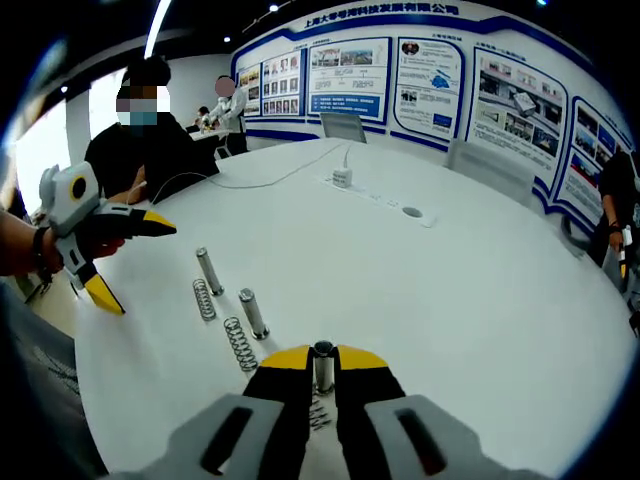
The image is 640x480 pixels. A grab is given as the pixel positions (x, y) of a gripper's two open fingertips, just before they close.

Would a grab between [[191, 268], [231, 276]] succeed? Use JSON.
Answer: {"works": true}

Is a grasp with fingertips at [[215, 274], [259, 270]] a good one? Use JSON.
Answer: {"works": false, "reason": "finger_hits_object"}

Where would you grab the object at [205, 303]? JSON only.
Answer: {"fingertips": [[189, 279], [230, 274]]}

